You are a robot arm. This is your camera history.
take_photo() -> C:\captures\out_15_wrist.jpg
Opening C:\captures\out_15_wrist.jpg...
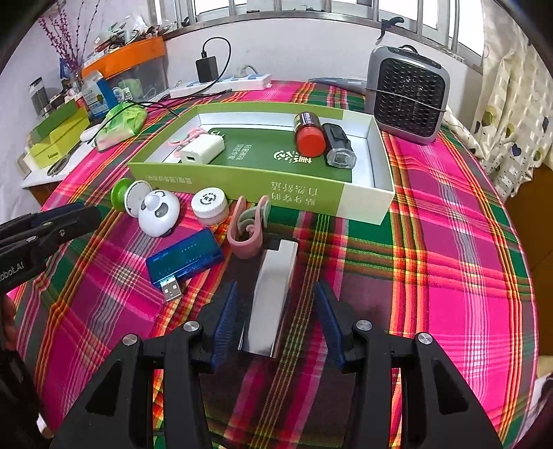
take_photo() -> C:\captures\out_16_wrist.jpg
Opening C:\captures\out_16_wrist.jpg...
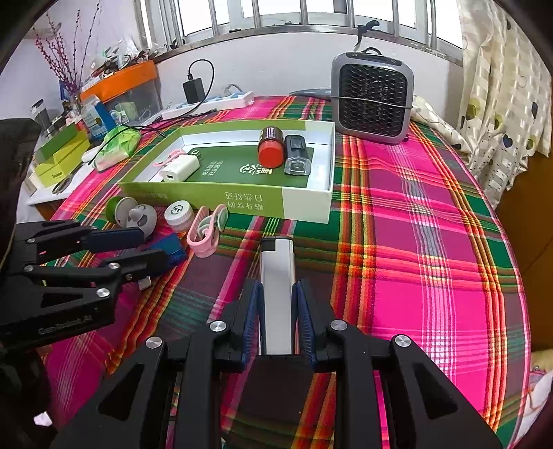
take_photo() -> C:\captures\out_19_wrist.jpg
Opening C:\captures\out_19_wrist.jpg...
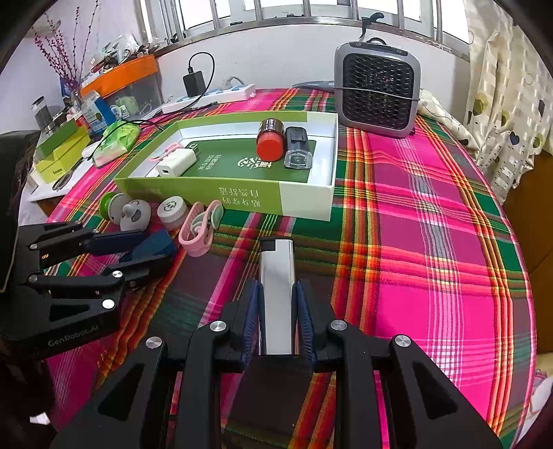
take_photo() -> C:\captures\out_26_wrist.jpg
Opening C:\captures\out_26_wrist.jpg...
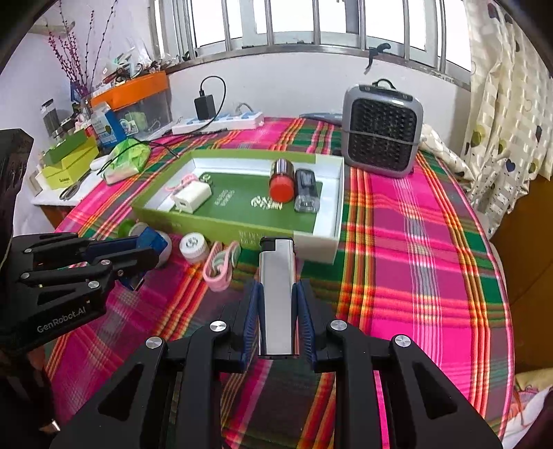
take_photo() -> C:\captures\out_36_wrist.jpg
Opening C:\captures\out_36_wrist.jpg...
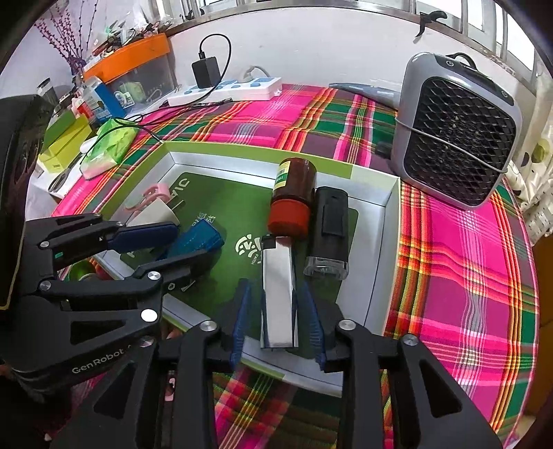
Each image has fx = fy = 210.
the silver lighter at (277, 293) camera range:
12.5 cm.
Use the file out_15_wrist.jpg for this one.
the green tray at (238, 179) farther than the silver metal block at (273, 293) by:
3.6 cm.
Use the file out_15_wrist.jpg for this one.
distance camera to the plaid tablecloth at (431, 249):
13.6 cm.
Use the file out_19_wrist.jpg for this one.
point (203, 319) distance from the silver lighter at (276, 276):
5.5 cm.
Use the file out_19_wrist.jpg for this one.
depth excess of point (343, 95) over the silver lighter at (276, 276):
10.4 cm.
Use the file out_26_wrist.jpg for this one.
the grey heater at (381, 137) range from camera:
24.2 cm.
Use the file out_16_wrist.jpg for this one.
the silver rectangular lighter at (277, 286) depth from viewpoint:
11.8 cm.
